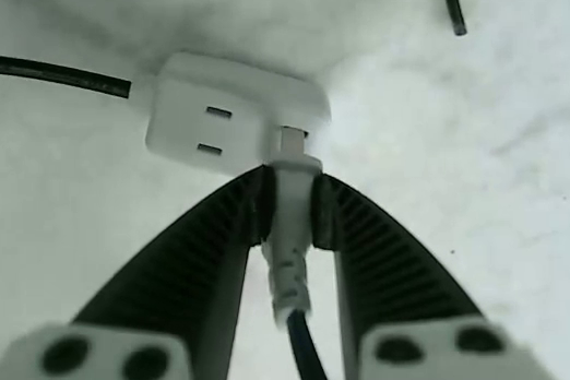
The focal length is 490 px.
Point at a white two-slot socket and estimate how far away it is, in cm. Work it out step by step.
Position in the image: (220, 114)
Opposite edges: (224, 173), (251, 66)
Size in the image = √((251 - 224)² + (173 - 66)²) = 110 px
Physical size ≈ 3.3 cm
Distance = focal length × physical size / size in the image = 490 × 3.3 / 110 = 14.7 cm
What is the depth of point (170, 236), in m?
0.104
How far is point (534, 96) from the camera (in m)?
0.145
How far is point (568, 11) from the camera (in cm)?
13.4
